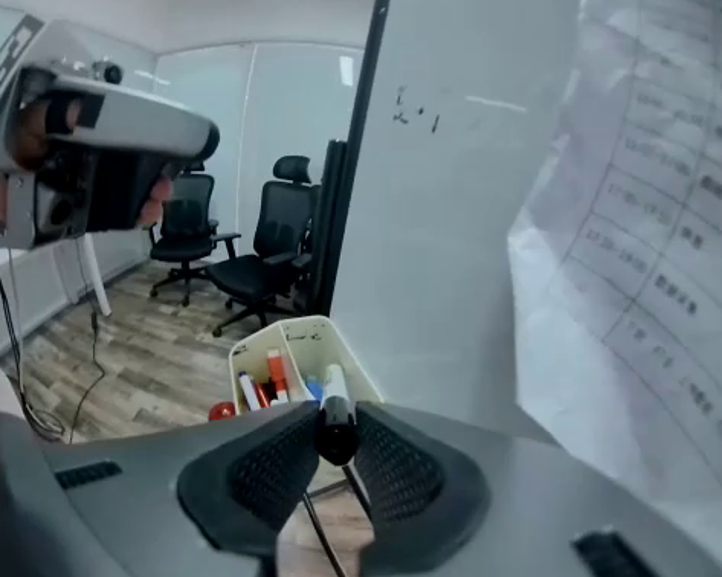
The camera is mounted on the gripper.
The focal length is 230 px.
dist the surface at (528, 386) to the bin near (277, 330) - 20.2 centimeters
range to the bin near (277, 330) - 21.3 centimeters
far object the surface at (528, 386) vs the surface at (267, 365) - the surface at (267, 365)
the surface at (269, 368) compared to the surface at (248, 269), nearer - the surface at (269, 368)
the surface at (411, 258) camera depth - 13.7 centimeters
